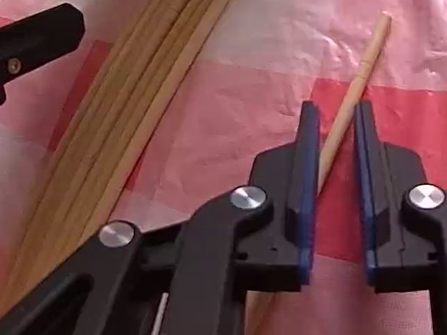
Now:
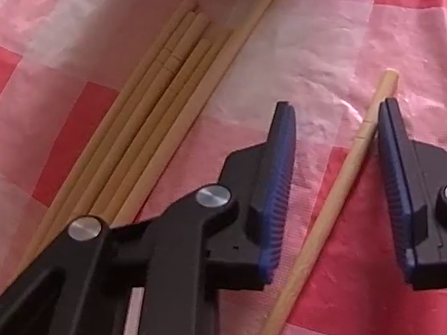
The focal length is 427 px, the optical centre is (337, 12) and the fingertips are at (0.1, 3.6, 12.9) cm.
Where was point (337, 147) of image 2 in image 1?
[319, 78]
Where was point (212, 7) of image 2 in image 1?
out of view
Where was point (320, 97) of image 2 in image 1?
[303, 34]
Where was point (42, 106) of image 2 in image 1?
[54, 67]
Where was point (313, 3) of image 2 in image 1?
out of view
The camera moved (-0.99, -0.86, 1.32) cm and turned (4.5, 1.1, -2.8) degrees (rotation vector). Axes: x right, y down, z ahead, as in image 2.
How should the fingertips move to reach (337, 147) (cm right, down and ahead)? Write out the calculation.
Same point in image 1: (319, 78)
Lens distortion: too large to triangulate
Depth by eye ≈ 12.6 cm
Right of the camera = (x − centre x) × depth / focal length = (337 − 337) × 12.6 / 427 = 0.0 cm
Down from the camera = (y − centre y) × depth / focal length = (147 − 12) × 12.6 / 427 = 4.0 cm
Offset = (right, down, depth) − fingertips = (0.0, 4.0, 12.6) − (0.1, 3.6, 12.9) = (-0.1, 0.4, -0.3) cm
Is that point where the fingertips would close? yes
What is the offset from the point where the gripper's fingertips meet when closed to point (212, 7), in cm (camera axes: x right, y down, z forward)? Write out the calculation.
Same point in image 1: out of view, so can't triangulate
Depth by eye ≈ 17.1 cm
Right of the camera ≈ -5.2 cm
Down from the camera ≈ -0.2 cm
Offset = (right, down, depth) − fingertips = (-5.2, -0.2, 17.1) − (0.1, 3.6, 12.9) = (-5.3, -3.8, 4.2) cm
Is that point where the fingertips would close? no
